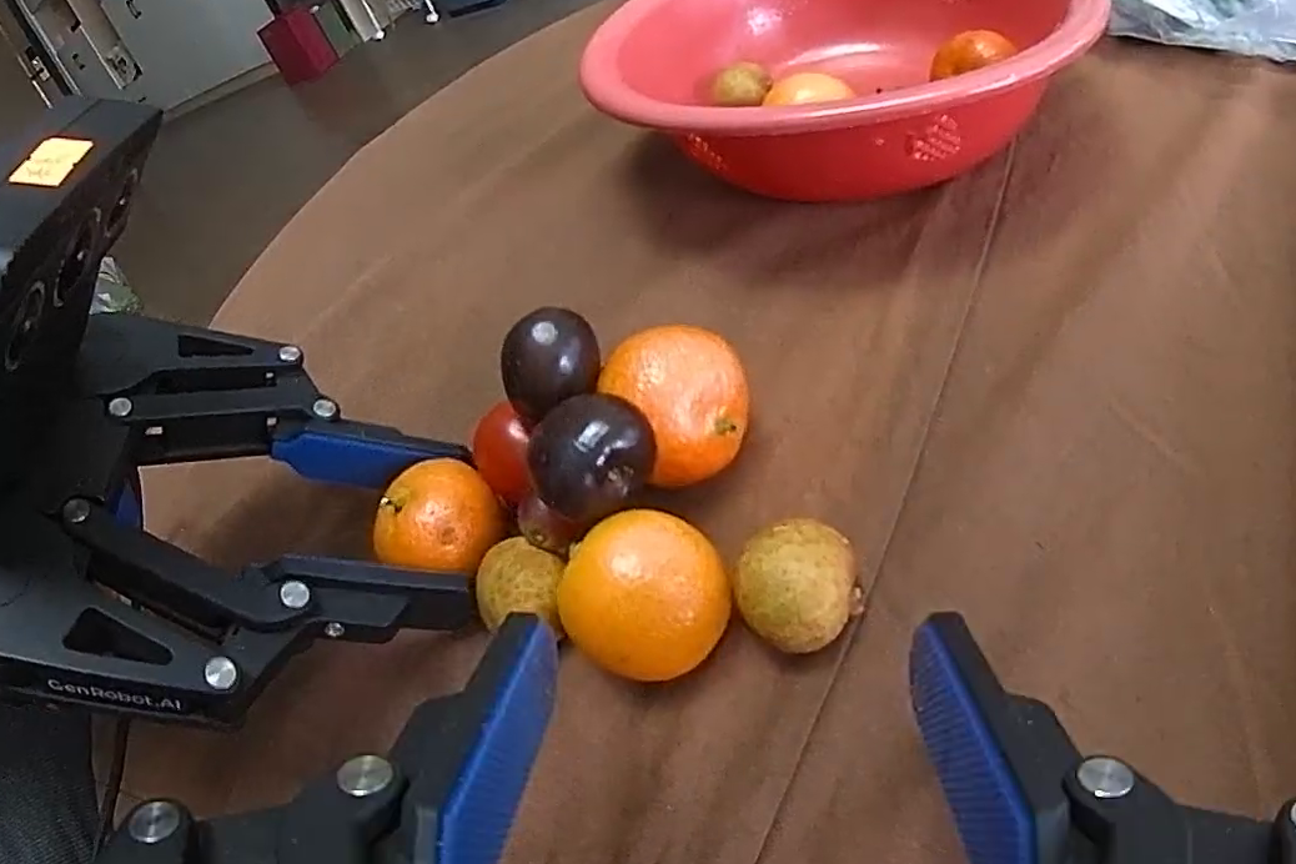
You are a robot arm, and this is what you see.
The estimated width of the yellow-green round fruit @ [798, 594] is 0.025m.
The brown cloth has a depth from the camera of 0.158m.
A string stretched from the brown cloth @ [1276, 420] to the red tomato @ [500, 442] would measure 0.200m.
